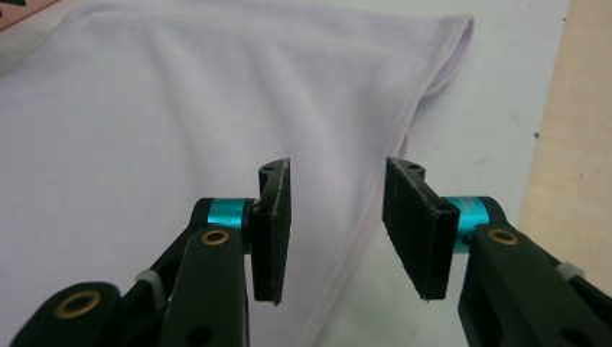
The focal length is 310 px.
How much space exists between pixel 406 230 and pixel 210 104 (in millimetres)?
185

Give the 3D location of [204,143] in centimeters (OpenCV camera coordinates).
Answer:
(-6.6, -1.9, 20.5)

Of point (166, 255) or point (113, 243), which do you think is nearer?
point (166, 255)

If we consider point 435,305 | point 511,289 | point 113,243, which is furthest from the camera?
point 113,243

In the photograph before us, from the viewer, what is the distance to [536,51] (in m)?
0.21

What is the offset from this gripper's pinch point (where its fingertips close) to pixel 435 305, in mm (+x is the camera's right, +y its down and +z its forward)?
(44, 48, 16)

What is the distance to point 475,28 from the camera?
9.41 inches

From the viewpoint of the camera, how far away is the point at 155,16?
324 mm

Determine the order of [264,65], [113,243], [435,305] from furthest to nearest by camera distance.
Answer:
[264,65]
[113,243]
[435,305]

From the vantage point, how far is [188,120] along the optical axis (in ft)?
0.72

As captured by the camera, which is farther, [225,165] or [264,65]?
[264,65]

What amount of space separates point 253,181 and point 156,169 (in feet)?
0.22

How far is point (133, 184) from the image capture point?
0.19 meters

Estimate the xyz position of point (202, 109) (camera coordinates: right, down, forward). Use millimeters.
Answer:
(-74, -46, 227)

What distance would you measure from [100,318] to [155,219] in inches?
5.36

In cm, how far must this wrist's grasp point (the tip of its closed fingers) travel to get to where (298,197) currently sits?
5.9

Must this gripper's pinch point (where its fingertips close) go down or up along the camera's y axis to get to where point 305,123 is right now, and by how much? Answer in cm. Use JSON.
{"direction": "up", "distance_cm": 3.8}

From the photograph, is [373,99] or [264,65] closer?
[373,99]

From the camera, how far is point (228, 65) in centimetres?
25.5

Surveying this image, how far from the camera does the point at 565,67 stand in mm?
226

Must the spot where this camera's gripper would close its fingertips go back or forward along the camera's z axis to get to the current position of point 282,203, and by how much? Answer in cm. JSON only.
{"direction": "back", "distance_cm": 3.0}

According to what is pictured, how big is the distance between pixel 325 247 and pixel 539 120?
0.14m

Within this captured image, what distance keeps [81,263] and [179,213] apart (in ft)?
0.18

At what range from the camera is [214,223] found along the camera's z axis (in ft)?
0.26

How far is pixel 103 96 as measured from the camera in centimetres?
25.6

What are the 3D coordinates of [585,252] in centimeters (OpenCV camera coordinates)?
(13.5, 3.8, 15.0)

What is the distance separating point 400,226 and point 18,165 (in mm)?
264
